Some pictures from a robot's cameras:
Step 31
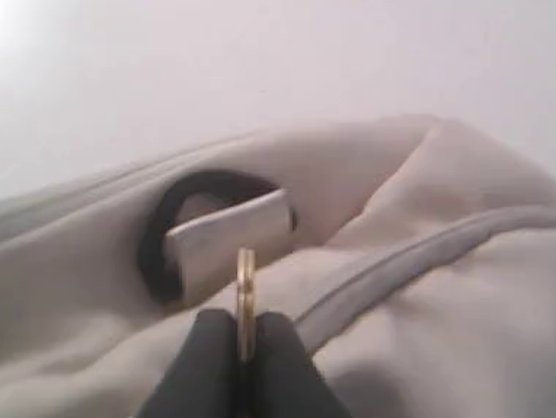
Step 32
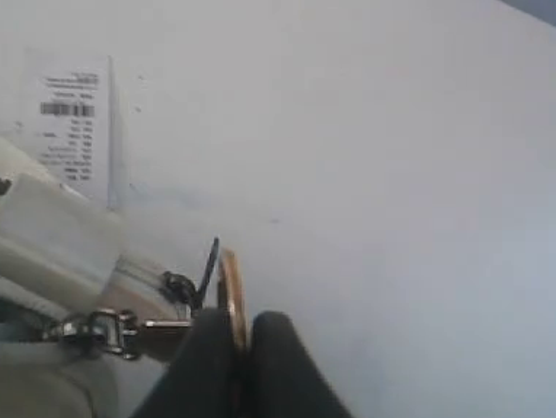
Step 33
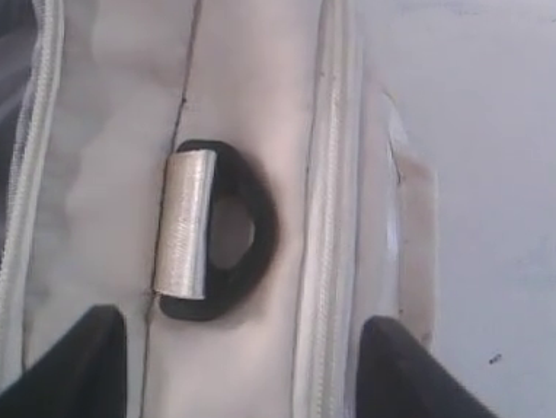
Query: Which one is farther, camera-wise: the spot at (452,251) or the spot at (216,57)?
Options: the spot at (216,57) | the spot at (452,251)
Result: the spot at (452,251)
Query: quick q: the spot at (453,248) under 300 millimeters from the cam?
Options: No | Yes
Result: No
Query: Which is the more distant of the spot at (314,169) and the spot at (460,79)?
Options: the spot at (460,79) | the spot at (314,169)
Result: the spot at (460,79)
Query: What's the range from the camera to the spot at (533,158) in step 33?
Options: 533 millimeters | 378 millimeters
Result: 378 millimeters
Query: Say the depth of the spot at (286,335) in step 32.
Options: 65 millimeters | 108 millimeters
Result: 108 millimeters
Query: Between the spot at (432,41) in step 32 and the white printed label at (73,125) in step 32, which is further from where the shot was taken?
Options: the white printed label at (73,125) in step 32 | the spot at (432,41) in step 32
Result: the spot at (432,41) in step 32
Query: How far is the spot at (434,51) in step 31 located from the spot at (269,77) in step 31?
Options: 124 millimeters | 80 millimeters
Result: 124 millimeters
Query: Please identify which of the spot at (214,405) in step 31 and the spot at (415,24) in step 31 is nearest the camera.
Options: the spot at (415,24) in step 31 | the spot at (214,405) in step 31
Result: the spot at (214,405) in step 31
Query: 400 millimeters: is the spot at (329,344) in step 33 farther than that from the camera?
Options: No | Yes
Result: No
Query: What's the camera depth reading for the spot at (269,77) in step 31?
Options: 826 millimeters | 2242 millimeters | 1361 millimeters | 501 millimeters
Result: 501 millimeters
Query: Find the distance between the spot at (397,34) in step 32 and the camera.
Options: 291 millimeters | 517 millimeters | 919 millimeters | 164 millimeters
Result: 517 millimeters
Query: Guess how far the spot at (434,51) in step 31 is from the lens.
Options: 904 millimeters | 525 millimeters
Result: 525 millimeters
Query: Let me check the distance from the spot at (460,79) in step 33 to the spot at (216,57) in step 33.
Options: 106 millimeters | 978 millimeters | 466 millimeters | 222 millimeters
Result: 222 millimeters
